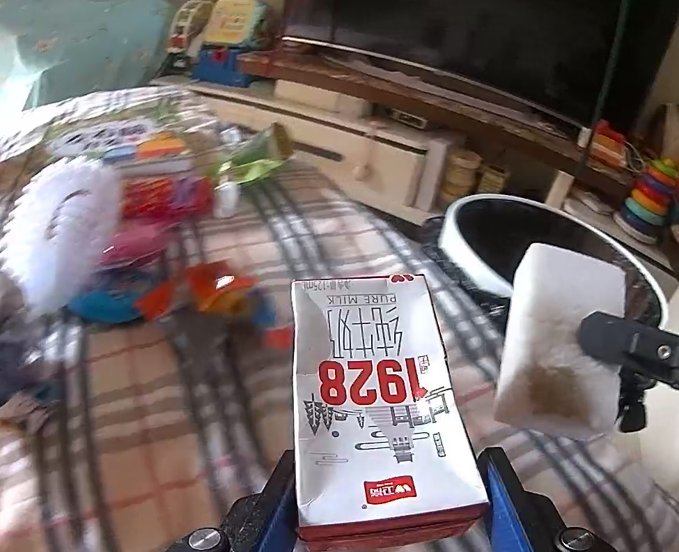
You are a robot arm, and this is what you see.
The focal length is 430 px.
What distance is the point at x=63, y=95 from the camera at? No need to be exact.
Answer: 123 cm, roughly.
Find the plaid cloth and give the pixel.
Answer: x=63, y=422
